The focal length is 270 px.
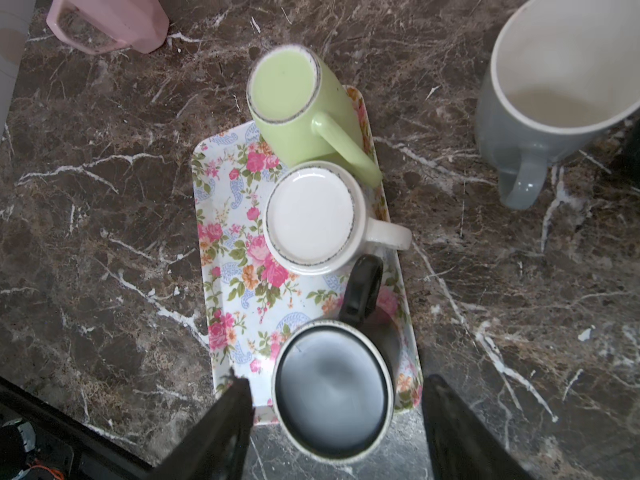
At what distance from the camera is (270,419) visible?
0.28 meters

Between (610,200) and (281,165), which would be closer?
(610,200)

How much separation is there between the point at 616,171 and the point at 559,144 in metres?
0.12

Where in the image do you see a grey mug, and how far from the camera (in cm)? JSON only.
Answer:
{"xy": [570, 83], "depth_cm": 17.9}

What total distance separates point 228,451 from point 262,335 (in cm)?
22.2

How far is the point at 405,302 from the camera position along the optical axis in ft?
0.77

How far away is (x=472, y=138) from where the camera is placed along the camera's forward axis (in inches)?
9.47

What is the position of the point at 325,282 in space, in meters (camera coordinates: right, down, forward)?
(0.007, 0.040, 0.273)

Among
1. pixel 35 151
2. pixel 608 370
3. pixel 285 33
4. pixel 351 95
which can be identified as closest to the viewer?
pixel 608 370

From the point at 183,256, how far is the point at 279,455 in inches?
9.22

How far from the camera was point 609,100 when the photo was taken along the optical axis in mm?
149

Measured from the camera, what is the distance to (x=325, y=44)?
0.30 metres

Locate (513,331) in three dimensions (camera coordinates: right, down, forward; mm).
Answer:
(164, 72, 216)

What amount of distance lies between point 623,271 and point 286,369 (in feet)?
0.87

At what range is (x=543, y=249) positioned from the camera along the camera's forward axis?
213 millimetres

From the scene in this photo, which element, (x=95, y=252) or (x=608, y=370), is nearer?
(x=608, y=370)

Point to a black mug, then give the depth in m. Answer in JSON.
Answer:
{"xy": [333, 395], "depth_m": 0.167}

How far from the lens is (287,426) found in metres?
0.17

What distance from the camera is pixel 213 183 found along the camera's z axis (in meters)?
0.34
